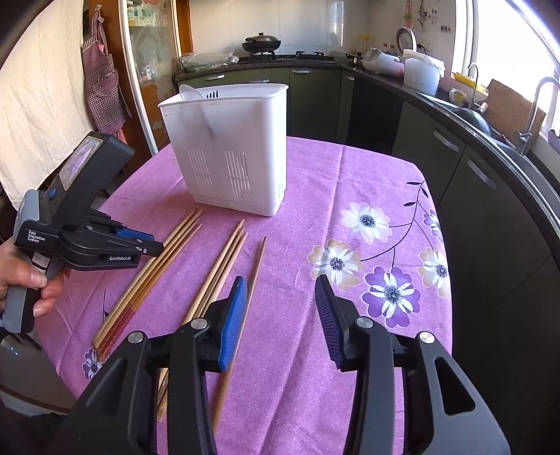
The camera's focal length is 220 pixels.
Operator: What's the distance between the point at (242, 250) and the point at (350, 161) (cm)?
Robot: 26.4 cm
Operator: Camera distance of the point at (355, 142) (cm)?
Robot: 130.8 cm
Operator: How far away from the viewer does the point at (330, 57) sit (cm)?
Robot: 147.0 cm
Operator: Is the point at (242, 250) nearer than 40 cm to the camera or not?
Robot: yes
